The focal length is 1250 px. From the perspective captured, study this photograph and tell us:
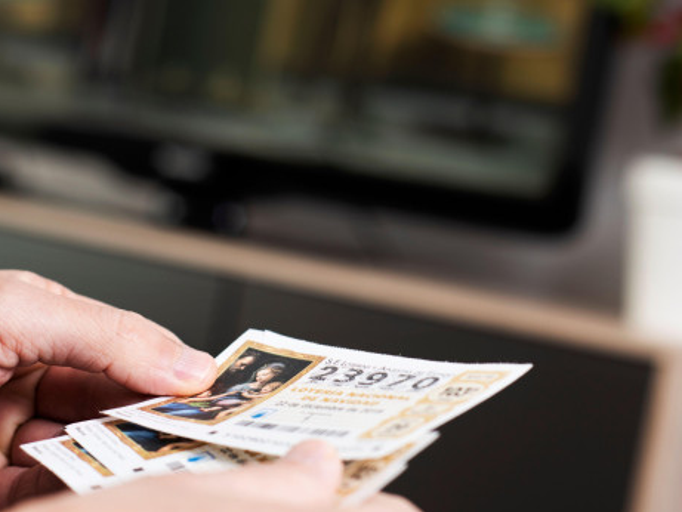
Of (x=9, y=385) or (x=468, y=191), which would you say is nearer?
(x=9, y=385)

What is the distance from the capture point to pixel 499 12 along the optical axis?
5.38 feet

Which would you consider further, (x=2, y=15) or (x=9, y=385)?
(x=2, y=15)

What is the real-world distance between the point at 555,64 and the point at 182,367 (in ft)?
3.39

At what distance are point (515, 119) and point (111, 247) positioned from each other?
1.90 feet

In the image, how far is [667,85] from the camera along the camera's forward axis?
1.56m

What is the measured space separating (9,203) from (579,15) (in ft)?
2.56

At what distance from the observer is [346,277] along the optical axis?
4.23 feet

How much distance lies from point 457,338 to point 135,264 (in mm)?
367

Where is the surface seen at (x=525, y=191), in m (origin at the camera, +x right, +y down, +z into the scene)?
(0.24, -0.08, 1.61)

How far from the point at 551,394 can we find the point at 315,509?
67cm

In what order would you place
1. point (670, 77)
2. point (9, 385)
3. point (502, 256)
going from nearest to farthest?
point (9, 385) → point (670, 77) → point (502, 256)

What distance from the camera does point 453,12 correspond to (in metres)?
1.67

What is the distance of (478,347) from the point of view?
1.17 meters

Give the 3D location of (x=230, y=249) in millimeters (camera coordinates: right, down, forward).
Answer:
(-126, -8, 1415)

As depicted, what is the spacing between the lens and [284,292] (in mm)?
1262

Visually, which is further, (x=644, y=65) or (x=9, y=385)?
(x=644, y=65)

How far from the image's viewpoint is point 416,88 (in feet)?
5.57

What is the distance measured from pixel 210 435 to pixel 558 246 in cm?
126

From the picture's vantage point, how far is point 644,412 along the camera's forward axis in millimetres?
1101

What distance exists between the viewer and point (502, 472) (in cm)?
112

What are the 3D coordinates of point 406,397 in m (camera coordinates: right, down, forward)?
(0.03, 0.07, 0.63)

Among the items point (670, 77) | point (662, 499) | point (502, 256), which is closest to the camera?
point (662, 499)
